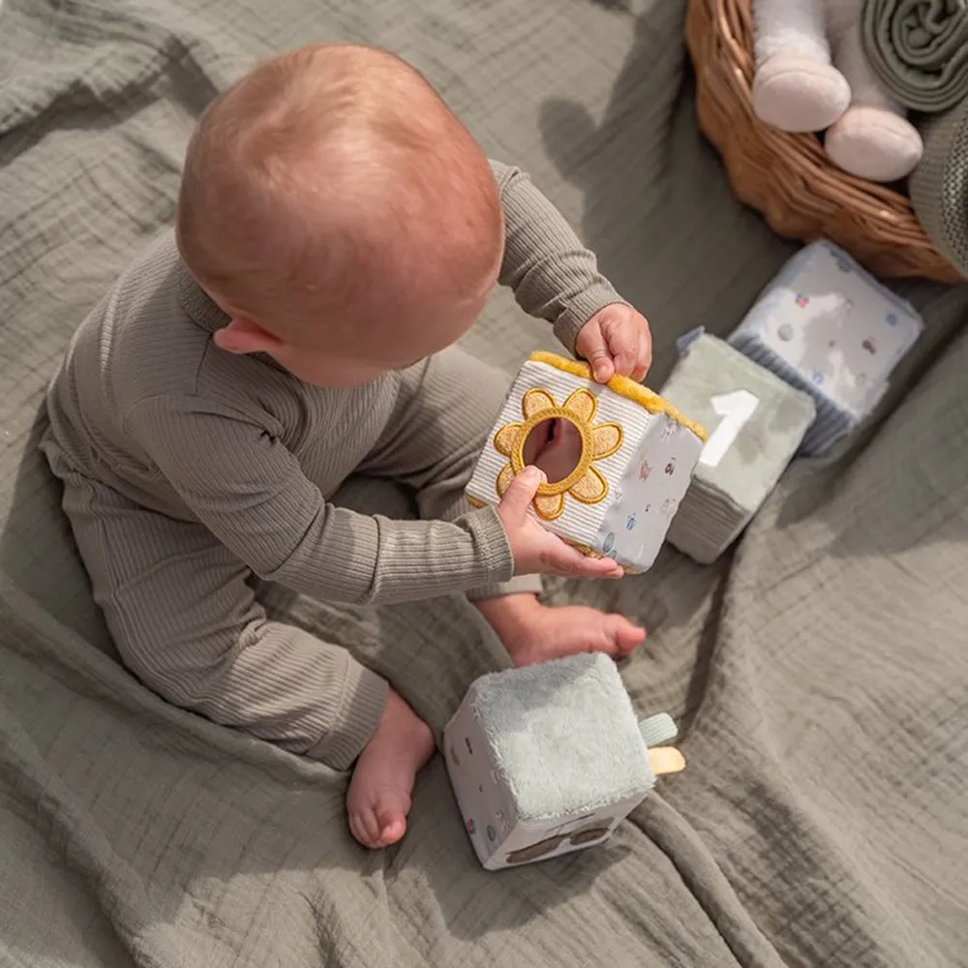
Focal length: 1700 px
In this image, the depth of the surface at (447, 505) is roughly 107.7 cm.
Comparing the fabric cube with number at (732, 441) with the surface at (249, 482), the object at greater depth is the fabric cube with number at (732, 441).
Going straight from the fabric cube with number at (732, 441) to the baby at (316, 406) covers 28.7 cm.
From the look of it, the baby is 92.8 cm from the camera.
The 3D distance between the surface at (447, 505) and the surface at (195, 784) comes to 23.3 cm.
A straight line from the surface at (249, 482) to the surface at (838, 800) would be 41.7 cm long.
The estimated depth of the surface at (838, 800) from the camera is 103.7 cm.
